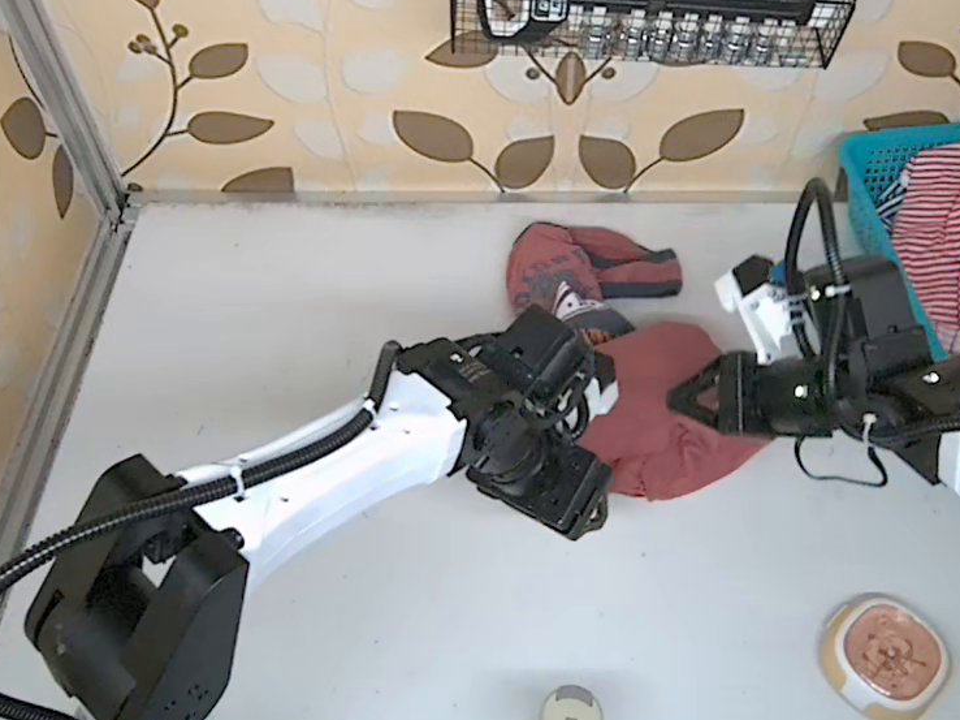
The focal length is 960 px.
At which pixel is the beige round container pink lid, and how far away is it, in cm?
(886, 658), 84.0 cm
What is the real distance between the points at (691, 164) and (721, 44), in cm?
33.7
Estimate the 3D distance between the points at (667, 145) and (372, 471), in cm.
76.6
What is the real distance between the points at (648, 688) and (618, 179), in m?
0.64
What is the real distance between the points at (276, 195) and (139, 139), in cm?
17.9
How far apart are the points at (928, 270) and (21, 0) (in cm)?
104.0
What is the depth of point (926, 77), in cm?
112.2
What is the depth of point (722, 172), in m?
1.23
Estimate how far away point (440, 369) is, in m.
0.63
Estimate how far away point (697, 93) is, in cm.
114.3
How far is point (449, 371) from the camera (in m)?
0.63
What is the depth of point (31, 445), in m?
1.06
